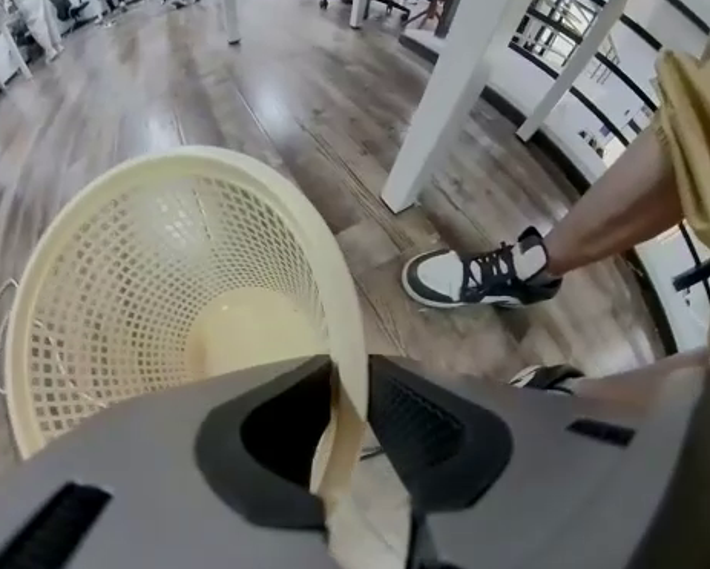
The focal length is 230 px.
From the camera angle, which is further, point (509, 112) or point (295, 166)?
point (509, 112)

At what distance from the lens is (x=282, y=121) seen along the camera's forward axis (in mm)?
483

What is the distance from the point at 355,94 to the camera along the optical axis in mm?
567

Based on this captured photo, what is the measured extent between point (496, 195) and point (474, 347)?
39.6 cm

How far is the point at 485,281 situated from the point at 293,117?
588 mm

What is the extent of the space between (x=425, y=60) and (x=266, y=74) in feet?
2.544

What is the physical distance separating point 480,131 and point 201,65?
1077mm

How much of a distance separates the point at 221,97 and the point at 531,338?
101.0 centimetres

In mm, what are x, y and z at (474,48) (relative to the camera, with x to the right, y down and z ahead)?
(127, -237, 147)

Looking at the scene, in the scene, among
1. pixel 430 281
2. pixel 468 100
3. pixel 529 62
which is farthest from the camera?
pixel 529 62

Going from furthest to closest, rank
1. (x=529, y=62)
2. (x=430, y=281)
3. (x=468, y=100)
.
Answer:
(x=529, y=62) > (x=430, y=281) > (x=468, y=100)

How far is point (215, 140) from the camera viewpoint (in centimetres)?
43.4

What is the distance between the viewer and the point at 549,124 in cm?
58.0

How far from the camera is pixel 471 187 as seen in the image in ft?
1.675

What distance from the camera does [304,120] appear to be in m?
0.495

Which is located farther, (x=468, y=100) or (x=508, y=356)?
(x=508, y=356)

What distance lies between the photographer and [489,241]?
1.534 feet

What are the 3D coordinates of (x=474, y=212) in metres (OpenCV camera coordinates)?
(0.281, -0.162, 0.486)

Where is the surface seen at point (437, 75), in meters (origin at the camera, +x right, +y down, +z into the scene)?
(0.102, -0.245, 0.199)

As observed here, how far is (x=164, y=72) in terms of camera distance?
504 millimetres

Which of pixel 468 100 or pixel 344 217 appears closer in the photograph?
pixel 468 100

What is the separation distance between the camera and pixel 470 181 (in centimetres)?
51.7

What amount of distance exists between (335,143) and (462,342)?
0.508 meters
